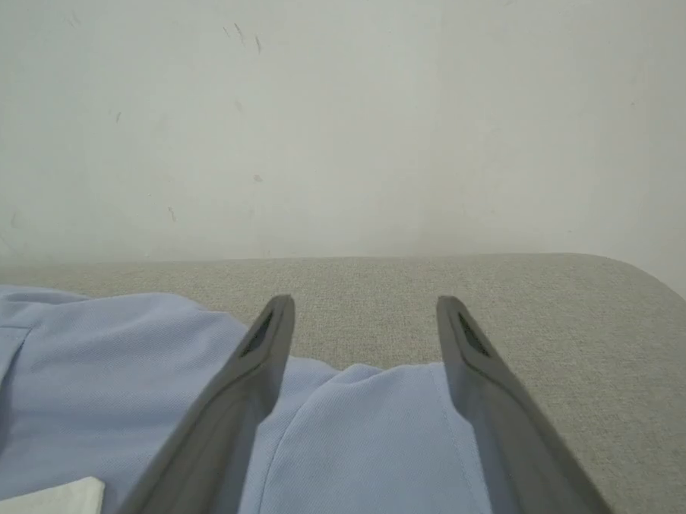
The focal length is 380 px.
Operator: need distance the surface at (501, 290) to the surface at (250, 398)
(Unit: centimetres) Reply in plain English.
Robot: Going straight from the surface at (501, 290) to the surface at (250, 398) covers 28.4 cm.
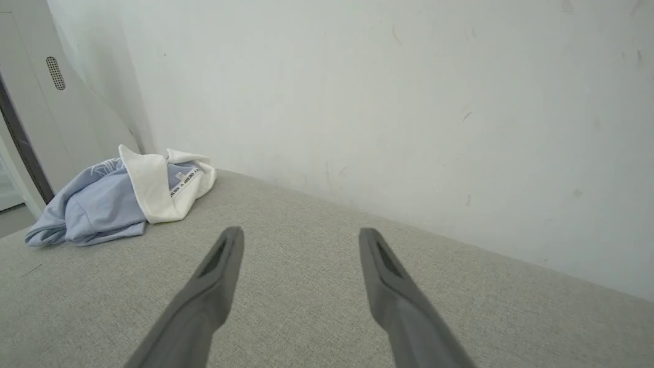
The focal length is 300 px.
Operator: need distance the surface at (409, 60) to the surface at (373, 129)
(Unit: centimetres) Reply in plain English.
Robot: Going straight from the surface at (409, 60) to the surface at (373, 129) covers 11.7 cm.
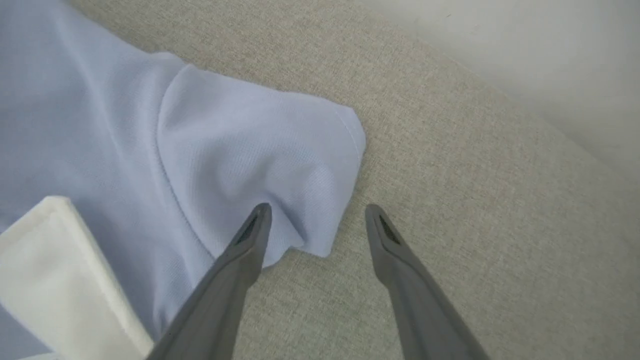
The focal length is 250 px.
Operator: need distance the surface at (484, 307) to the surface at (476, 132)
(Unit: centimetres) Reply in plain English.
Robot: Going straight from the surface at (484, 307) to the surface at (476, 132) covers 9.3 cm.
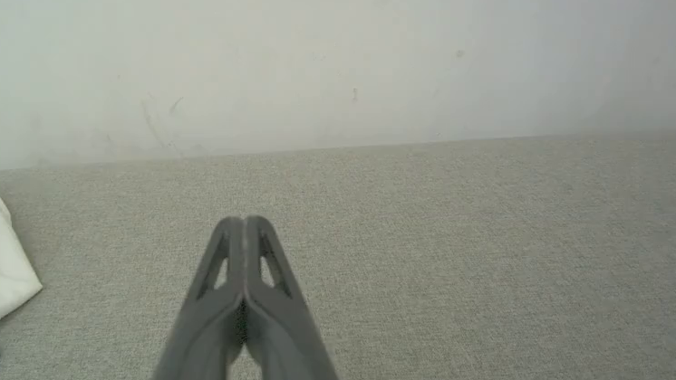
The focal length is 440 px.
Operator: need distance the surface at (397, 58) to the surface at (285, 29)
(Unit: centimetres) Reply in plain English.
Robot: Going straight from the surface at (397, 58) to the surface at (285, 29) covers 13.8 cm.
